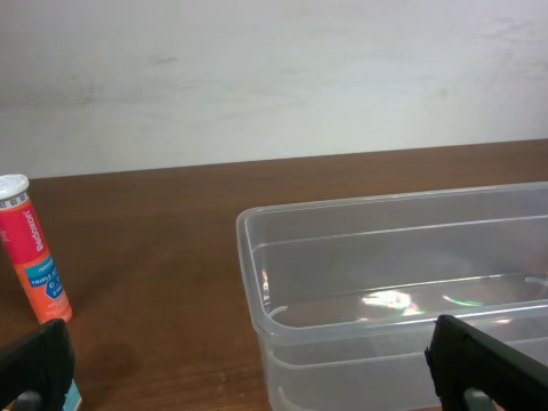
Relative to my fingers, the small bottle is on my left.
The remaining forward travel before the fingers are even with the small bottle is 162 mm.
